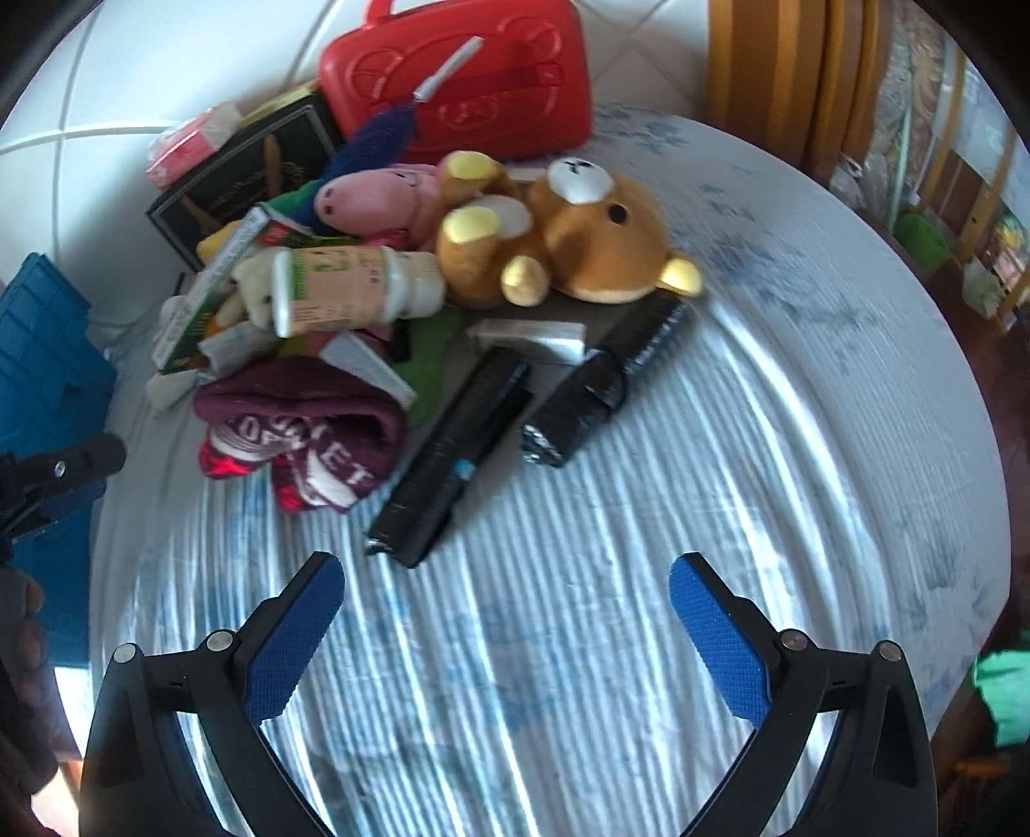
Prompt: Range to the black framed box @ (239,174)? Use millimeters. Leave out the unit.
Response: 321

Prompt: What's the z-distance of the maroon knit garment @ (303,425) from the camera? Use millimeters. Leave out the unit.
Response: 216

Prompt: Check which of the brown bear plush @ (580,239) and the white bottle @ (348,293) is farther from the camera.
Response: brown bear plush

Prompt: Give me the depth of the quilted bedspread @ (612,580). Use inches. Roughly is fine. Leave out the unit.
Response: 8

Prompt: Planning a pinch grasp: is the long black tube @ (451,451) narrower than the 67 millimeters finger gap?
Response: yep

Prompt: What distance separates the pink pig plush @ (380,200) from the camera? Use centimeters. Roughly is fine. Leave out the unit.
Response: 23

